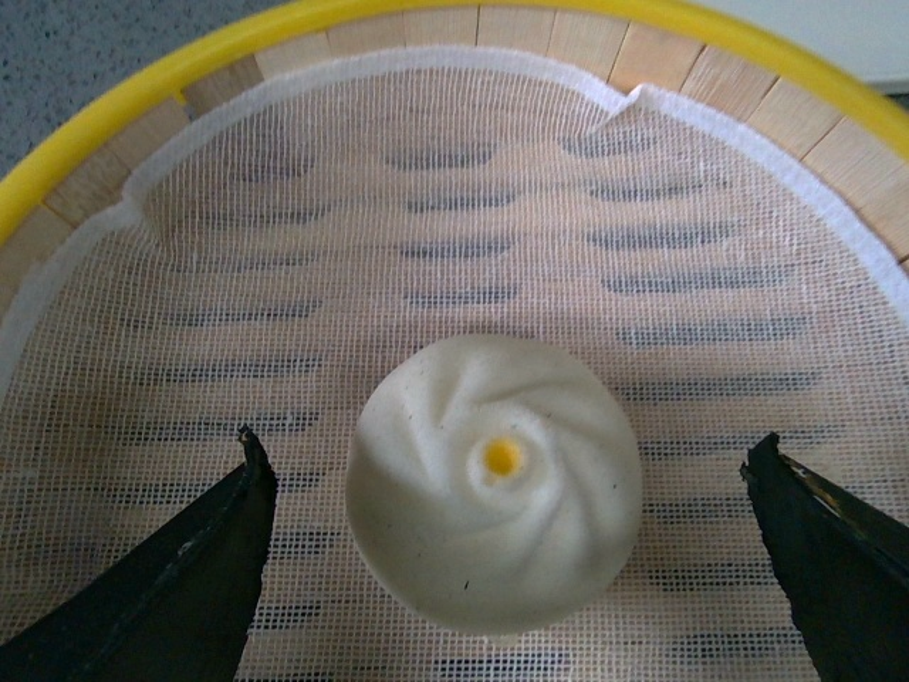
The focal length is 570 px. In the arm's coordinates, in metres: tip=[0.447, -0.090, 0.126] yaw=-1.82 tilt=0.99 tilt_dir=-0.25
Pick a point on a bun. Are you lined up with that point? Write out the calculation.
Bun: at (493, 478)
Spot straight below the gripper: (511, 452)
Offset right in the picture: about -0.004 m
Offset up in the picture: about -0.007 m
Picture right, in the arm's axes = (cos(yaw), sin(yaw)) = (cos(-1.82), sin(-1.82)) = (-0.247, -0.969)
Picture up, in the arm's axes = (-sin(yaw), cos(yaw)) = (0.969, -0.247)
Move = offset right * picture right + offset up * picture up = -0.004 * (-0.247, -0.969) + (-0.007) * (0.969, -0.247) = (-0.006, 0.006) m
New position = tip + move = (0.447, -0.090) + (-0.006, 0.006) = (0.441, -0.084) m
Length of the move = sqrt((-0.006)^2 + 0.006^2) = 0.008 m
Lined up (within 0.02 m)? 0.008 < 0.02, so yes
